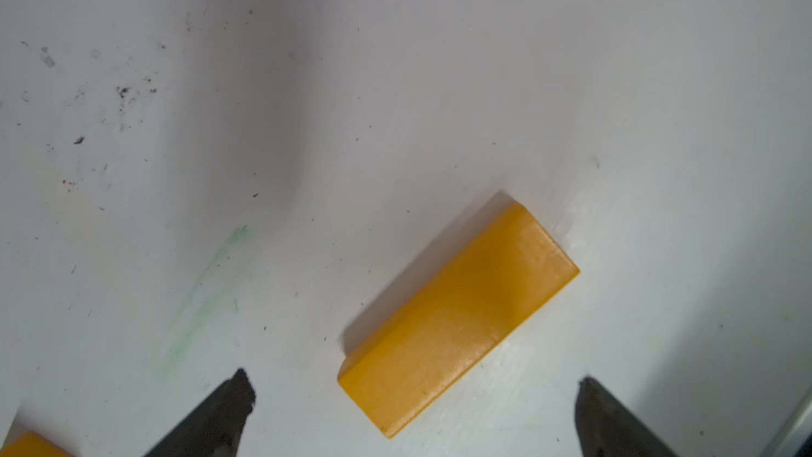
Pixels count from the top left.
The lateral shift required before the jaws line up with the loose amber block at 456,318 is twenty millimetres to the right.
Looking down the gripper's axis, the fingertips are behind the loose amber block at 456,318 by thirty-nine millimetres.
